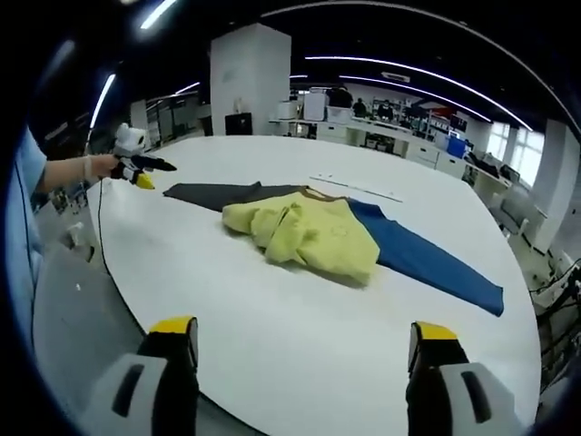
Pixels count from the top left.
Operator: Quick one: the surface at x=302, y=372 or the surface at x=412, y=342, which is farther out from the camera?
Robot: the surface at x=302, y=372
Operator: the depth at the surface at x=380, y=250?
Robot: 32.2 centimeters
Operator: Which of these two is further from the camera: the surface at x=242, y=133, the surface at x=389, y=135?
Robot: the surface at x=242, y=133
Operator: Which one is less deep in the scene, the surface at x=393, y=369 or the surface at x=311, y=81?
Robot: the surface at x=393, y=369
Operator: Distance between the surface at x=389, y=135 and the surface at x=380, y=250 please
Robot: 225.8 centimeters
